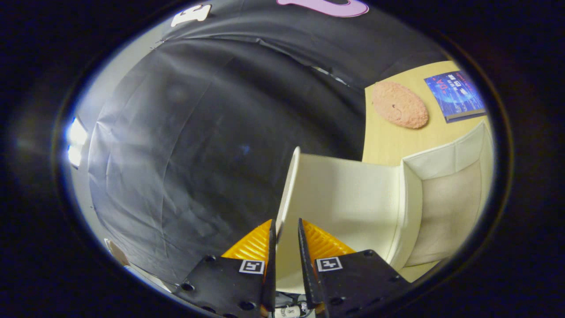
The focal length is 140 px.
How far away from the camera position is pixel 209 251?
1.267 ft

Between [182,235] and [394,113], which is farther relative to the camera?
[182,235]

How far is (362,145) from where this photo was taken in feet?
1.86

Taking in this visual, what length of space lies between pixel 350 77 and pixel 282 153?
1.735ft

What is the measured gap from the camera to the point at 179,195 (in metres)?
0.38

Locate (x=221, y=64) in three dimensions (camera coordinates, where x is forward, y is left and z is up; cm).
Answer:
(39.5, 25.6, 45.9)

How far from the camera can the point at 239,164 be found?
44.8 centimetres

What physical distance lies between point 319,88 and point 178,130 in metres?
0.57

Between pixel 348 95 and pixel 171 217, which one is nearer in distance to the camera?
pixel 171 217

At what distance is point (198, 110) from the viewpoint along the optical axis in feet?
1.32

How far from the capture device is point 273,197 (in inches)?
18.62

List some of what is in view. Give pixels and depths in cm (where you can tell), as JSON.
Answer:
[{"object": "blue-covered book", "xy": [457, 95]}, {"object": "cream fabric storage box", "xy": [446, 207]}, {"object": "pale wooden tabletop", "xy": [388, 141], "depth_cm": 35.4}]

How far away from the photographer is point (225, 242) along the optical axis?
40.4 centimetres

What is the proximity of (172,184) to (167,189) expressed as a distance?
0.03 metres

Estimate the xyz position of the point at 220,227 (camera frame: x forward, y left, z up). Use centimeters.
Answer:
(40.6, 22.1, -24.1)

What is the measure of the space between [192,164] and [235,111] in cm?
25.2

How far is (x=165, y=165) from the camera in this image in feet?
1.25

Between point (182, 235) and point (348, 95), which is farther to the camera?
point (348, 95)
